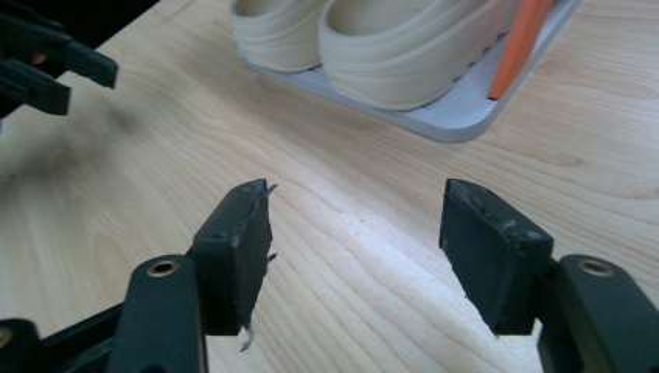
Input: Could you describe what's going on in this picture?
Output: A dark two-fingered gripper is held open over a surface with a light wood grain. Beyond it, a pair of cream-coloured shoes sits on a pale grey tray or board, next to an orange strip-like piece. Part of another dark gripper shows at the upper left.
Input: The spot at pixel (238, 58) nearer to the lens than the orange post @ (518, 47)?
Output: no
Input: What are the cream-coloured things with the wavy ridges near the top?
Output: A pair of shoes
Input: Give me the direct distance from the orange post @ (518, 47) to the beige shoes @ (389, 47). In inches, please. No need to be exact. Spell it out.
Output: three inches
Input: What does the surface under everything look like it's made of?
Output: It looks like pale wood, or a material with a wood-grain finish.
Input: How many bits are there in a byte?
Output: Eight
